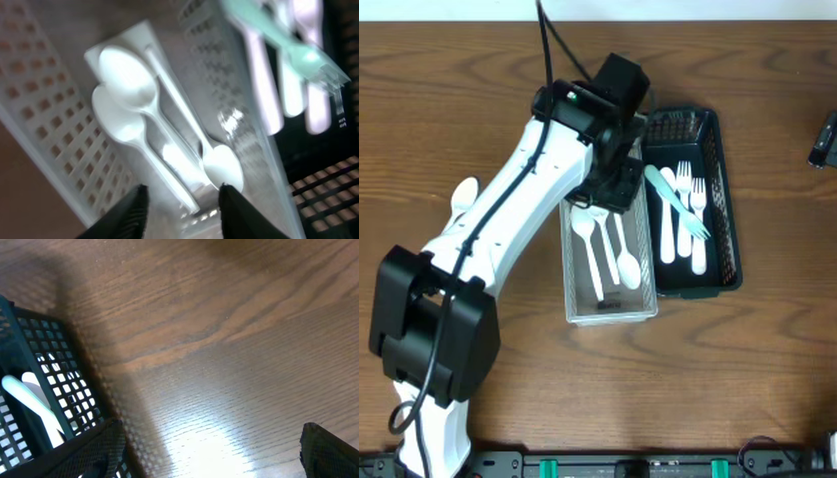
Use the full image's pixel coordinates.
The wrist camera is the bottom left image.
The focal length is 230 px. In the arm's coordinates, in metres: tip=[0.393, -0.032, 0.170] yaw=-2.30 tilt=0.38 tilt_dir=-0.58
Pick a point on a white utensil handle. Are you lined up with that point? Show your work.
White utensil handle: at (31, 404)
Spot straight below the gripper: (220, 376)
Error right in the picture ≈ -0.228 m
Error up in the picture ≈ -0.036 m
Picture right, in the arm's axes = (cos(yaw), sin(yaw)) = (cos(-2.30), sin(-2.30)) = (-0.666, -0.746)
Picture up, in the arm's axes = (-sin(yaw), cos(yaw)) = (0.746, -0.666)
Move = error right · picture right + error up · picture up = -0.228 · (-0.666, -0.746) + (-0.036) · (0.746, -0.666) = (0.125, 0.194) m
New position = tip + move = (0.393, -0.032) + (0.125, 0.194) = (0.518, 0.162) m
Length of the move = √(0.125² + 0.194²) = 0.231 m
Lined up (within 0.02 m)? 0.231 ≥ 0.02, so no
